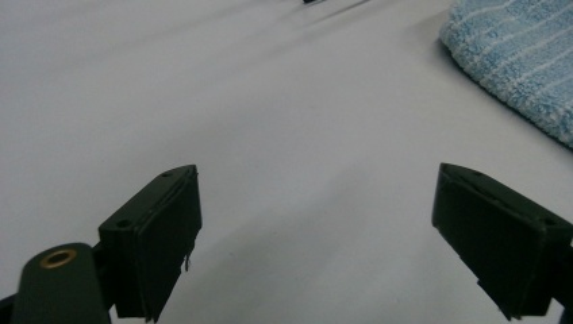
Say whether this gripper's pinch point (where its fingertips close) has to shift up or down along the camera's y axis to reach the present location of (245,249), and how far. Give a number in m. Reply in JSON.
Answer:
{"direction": "down", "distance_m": 0.031}

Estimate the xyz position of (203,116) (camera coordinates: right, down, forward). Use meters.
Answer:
(-0.048, -0.026, 0.170)

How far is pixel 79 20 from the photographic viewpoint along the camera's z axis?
21.4 centimetres

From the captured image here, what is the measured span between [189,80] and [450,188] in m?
0.16

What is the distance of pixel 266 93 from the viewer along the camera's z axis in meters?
0.18

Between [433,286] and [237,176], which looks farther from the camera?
[237,176]

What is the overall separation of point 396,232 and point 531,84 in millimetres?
136

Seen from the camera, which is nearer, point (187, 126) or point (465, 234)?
point (465, 234)

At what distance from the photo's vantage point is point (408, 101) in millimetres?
185

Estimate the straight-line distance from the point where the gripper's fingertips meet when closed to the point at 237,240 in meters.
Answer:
0.05

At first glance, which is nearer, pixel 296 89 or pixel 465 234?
pixel 465 234

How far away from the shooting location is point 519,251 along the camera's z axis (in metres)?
0.07

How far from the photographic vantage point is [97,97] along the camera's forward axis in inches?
6.84

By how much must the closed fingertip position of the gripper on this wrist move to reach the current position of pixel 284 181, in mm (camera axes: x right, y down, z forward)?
(-11, 2, 36)

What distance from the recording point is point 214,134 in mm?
163

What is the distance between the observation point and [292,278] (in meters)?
0.12

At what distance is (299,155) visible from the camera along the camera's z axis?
158mm

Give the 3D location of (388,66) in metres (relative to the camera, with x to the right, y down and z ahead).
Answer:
(0.071, -0.066, 0.203)

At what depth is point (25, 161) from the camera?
147 mm

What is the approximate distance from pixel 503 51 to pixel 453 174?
15.8 centimetres

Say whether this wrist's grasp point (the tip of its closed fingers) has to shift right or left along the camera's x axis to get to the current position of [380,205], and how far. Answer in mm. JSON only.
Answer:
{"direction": "right", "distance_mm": 37}

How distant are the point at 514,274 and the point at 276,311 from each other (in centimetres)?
8.2

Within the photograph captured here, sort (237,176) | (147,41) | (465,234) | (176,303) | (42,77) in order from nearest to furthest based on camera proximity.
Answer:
1. (465,234)
2. (176,303)
3. (237,176)
4. (42,77)
5. (147,41)

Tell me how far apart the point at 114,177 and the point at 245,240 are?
0.244ft

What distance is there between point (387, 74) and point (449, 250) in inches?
4.69

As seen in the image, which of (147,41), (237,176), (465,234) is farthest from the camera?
(147,41)

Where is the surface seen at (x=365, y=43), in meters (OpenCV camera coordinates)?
(0.058, -0.088, 0.216)
